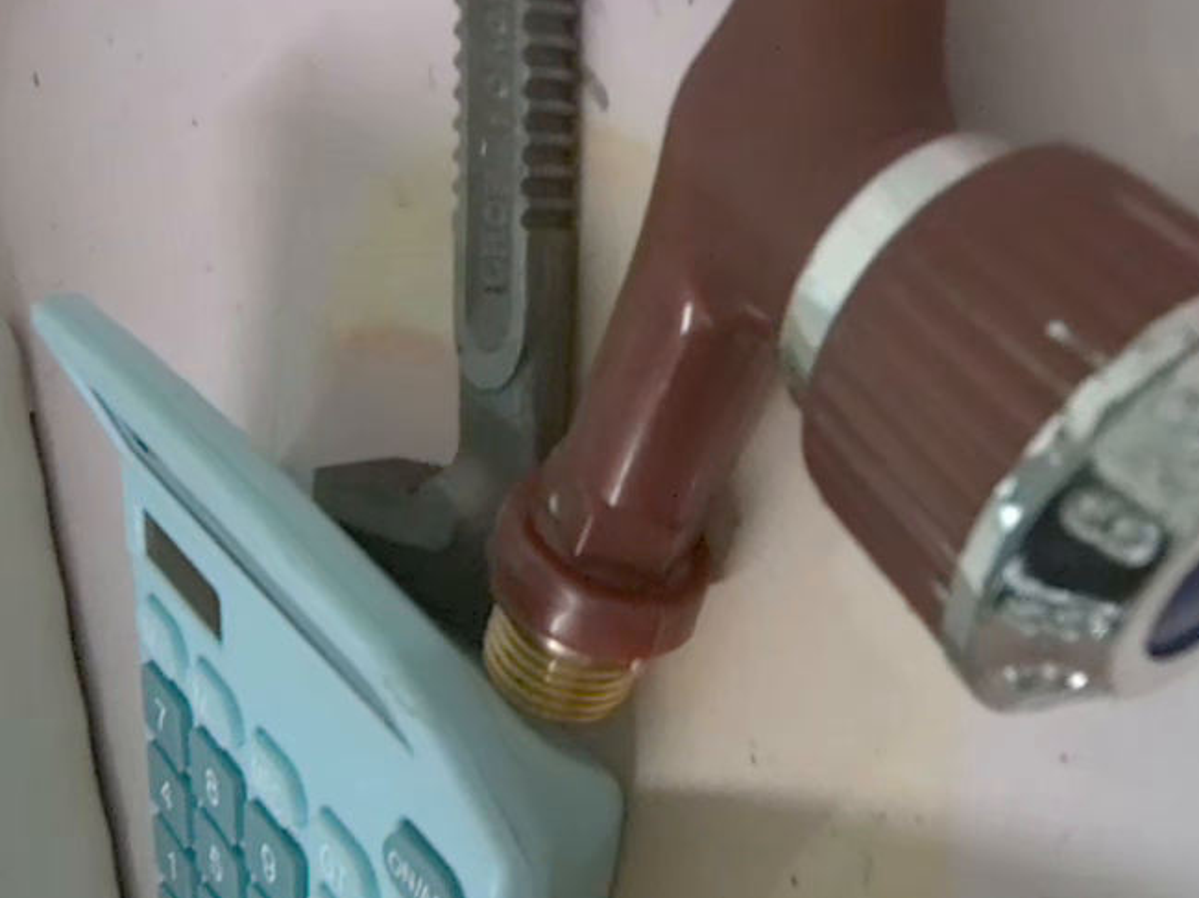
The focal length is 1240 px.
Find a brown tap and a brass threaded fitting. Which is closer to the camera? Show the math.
Brown tap: at (1065, 379), depth ≈ 8.4 cm
Brass threaded fitting: at (560, 686), depth ≈ 15.2 cm
Compare the depths: 8.4 < 15.2
Closer: brown tap
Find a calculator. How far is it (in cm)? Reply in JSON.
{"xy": [375, 832], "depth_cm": 17.7}
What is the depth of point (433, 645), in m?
0.138
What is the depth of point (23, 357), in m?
0.334
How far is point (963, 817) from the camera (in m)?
0.137
